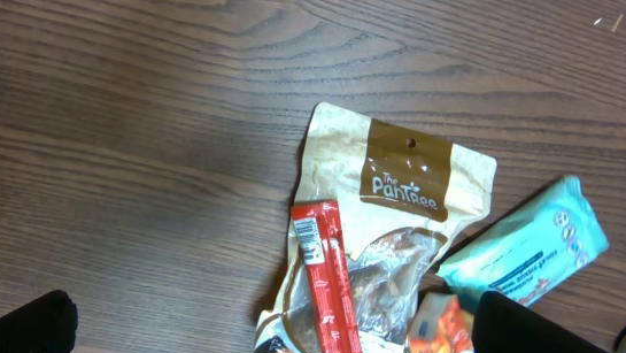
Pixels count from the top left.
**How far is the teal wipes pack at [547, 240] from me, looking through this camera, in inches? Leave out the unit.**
11.6

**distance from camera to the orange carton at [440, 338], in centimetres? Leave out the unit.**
29.6

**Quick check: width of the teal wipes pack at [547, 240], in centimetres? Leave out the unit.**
6.6

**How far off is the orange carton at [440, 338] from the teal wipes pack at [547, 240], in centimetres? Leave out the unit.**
11.5

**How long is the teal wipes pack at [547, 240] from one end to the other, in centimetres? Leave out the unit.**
12.8

